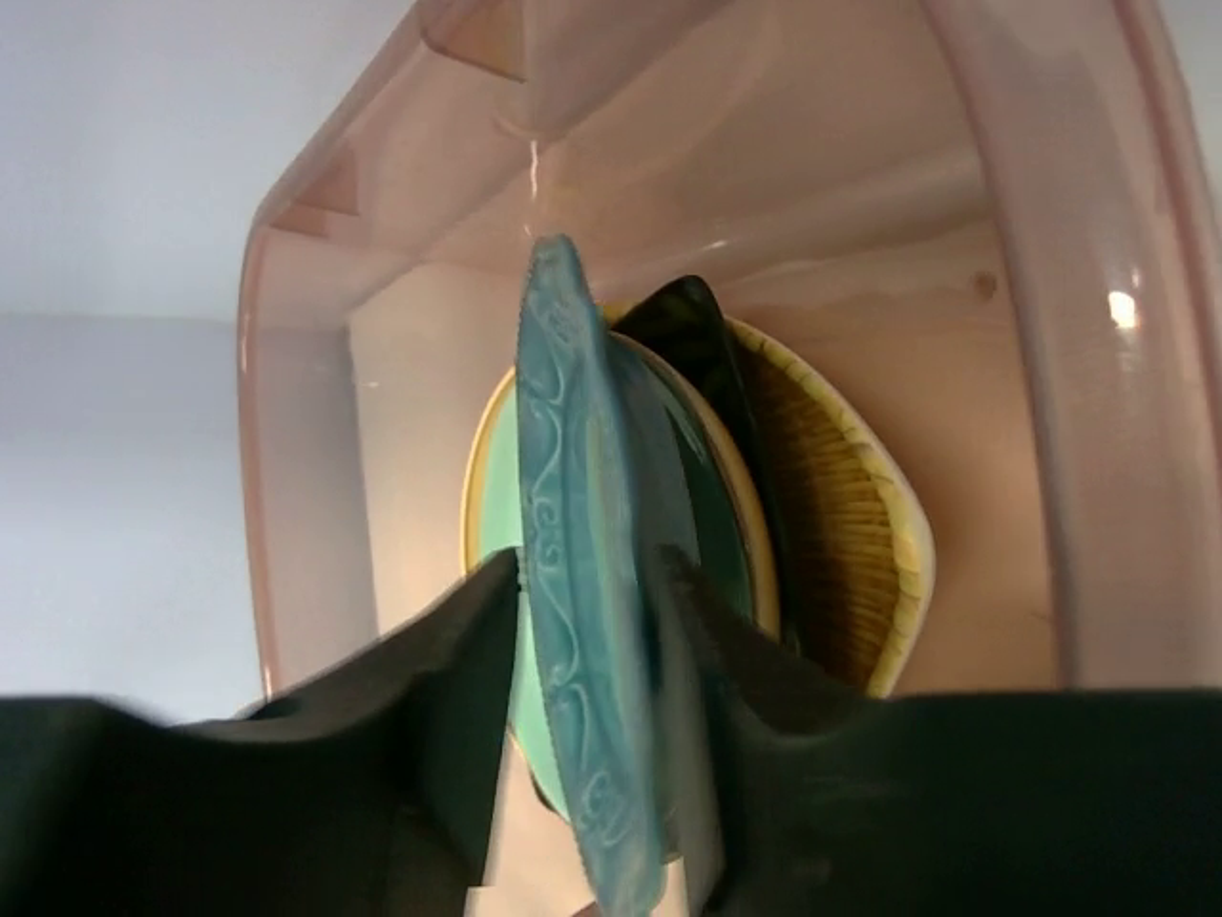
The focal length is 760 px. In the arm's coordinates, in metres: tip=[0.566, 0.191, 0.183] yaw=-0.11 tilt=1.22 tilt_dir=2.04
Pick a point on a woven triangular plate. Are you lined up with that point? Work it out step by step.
Woven triangular plate: pixel (841, 518)
Where the gripper would land if lowered straight down: (588, 561)
Gap right in the image ≈ -0.013 m (measured parallel to the ground, though from here the point appears right of the landing spot)
Gap up in the image ≈ 0.005 m
Image right, in the arm's axes = (cos(yaw), sin(yaw)) = (cos(-0.11), sin(-0.11)) = (0.994, -0.110)
Image up, in the arm's axes = (-sin(yaw), cos(yaw)) = (0.110, 0.994)
Move = gap right × image right + gap up × image up = -0.013 × (0.994, -0.110) + 0.005 × (0.110, 0.994) = (-0.012, 0.006) m
New position = tip + move = (0.566, 0.191) + (-0.012, 0.006) = (0.554, 0.197) m
Distance to move = √((-0.012)² + 0.006²) = 0.013 m
Lined up (within 0.02 m)? 0.013 < 0.02, so yes
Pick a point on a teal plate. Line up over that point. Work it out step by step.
Teal plate: pixel (583, 669)
Where the gripper would land if lowered straight down: (588, 561)
Gap right in the image ≈ 0.010 m
Gap up in the image ≈ -0.018 m
Image right, in the arm's axes = (cos(yaw), sin(yaw)) = (cos(-0.11), sin(-0.11)) = (0.994, -0.110)
Image up, in the arm's axes = (-sin(yaw), cos(yaw)) = (0.110, 0.994)
Move = gap right × image right + gap up × image up = 0.010 × (0.994, -0.110) + (-0.018) × (0.110, 0.994) = (0.008, -0.019) m
New position = tip + move = (0.566, 0.191) + (0.008, -0.019) = (0.574, 0.172) m
Distance to move = √(0.008² + (-0.019)²) = 0.021 m
Already lined up (within 0.02 m)? 0.021 ≥ 0.02, so no
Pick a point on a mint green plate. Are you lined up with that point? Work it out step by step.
Mint green plate: pixel (493, 497)
Where the gripper would land if lowered straight down: (588, 561)
Gap right in the image ≈ -0.193 m
Gap up in the image ≈ 0.010 m
Image right, in the arm's axes = (cos(yaw), sin(yaw)) = (cos(-0.11), sin(-0.11)) = (0.994, -0.110)
Image up, in the arm's axes = (-sin(yaw), cos(yaw)) = (0.110, 0.994)
Move = gap right × image right + gap up × image up = -0.193 × (0.994, -0.110) + 0.010 × (0.110, 0.994) = (-0.191, 0.031) m
New position = tip + move = (0.566, 0.191) + (-0.191, 0.031) = (0.375, 0.222) m
Distance to move = √((-0.191)² + 0.031²) = 0.193 m
Lined up (within 0.02 m)? 0.193 ≥ 0.02, so no
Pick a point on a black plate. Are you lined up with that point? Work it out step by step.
Black plate: pixel (678, 316)
Where the gripper would land if lowered straight down: (588, 561)
Gap right in the image ≈ -0.071 m (measured parallel to the ground, though from here the point appears right of the landing spot)
Gap up in the image ≈ 0.071 m
Image right, in the arm's axes = (cos(yaw), sin(yaw)) = (cos(-0.11), sin(-0.11)) = (0.994, -0.110)
Image up, in the arm's axes = (-sin(yaw), cos(yaw)) = (0.110, 0.994)
Move = gap right × image right + gap up × image up = -0.071 × (0.994, -0.110) + 0.071 × (0.110, 0.994) = (-0.063, 0.078) m
New position = tip + move = (0.566, 0.191) + (-0.063, 0.078) = (0.503, 0.269) m
Distance to move = √((-0.063)² + 0.078²) = 0.100 m
Lined up (within 0.02 m)? 0.100 ≥ 0.02, so no
